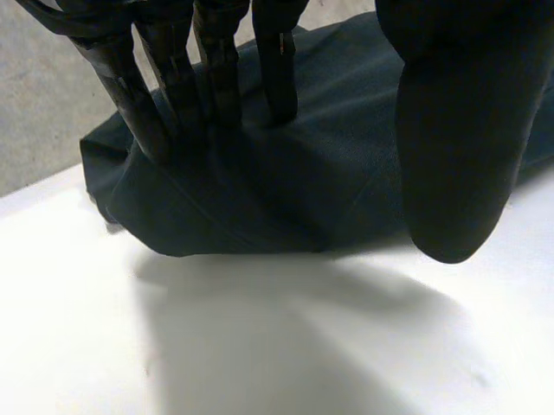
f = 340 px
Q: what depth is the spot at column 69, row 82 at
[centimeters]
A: Approximately 52 centimeters
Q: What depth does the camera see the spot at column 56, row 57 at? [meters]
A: Approximately 0.50 meters
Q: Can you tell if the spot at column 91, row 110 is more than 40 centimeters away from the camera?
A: Yes
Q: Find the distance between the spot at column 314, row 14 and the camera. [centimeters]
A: Approximately 70 centimeters
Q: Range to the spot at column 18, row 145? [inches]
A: Approximately 20 inches
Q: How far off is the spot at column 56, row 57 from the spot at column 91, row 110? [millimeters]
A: Approximately 83 millimeters
